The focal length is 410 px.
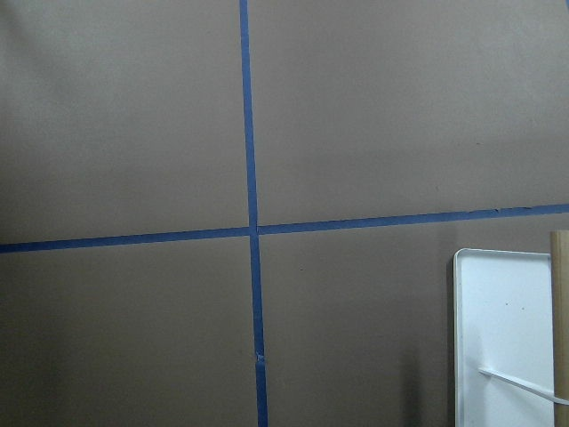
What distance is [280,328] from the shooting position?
0.431 meters

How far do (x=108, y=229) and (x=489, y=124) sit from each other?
0.447m

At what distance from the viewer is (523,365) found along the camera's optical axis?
0.412m

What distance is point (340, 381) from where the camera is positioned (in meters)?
0.417

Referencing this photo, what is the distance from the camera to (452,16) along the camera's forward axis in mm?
503

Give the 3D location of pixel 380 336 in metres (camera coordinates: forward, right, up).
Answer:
(0.425, 0.098, -0.124)

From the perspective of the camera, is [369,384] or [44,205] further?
[44,205]

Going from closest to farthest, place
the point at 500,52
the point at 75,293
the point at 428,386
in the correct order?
the point at 428,386, the point at 75,293, the point at 500,52

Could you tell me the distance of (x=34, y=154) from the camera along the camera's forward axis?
0.487 metres

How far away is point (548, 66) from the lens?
1.582 feet

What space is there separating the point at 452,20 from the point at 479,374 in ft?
1.331

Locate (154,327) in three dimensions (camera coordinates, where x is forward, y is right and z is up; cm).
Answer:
(43.7, -13.8, -11.8)

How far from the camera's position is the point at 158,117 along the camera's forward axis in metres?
0.490

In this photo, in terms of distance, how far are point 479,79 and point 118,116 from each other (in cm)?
42.8

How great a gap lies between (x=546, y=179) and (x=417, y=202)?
5.66 inches

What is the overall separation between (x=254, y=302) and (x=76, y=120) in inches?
11.99

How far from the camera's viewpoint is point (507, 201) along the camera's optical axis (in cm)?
45.0

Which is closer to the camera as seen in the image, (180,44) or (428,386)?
(428,386)

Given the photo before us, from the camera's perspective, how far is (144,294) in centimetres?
44.6

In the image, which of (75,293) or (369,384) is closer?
(369,384)

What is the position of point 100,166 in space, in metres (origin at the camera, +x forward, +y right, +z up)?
(0.480, -0.215, 0.057)

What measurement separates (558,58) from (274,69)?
0.336 m

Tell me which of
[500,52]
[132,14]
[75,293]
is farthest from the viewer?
[132,14]
